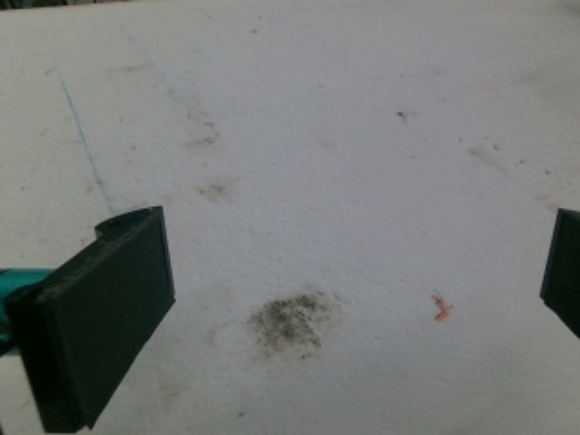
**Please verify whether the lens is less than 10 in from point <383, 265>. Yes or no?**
yes

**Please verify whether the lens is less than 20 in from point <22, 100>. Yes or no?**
yes

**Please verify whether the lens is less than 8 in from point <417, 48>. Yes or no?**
no

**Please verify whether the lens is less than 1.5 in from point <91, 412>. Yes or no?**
no

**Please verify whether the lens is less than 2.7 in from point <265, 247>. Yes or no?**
no

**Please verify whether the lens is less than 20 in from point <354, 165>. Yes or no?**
yes

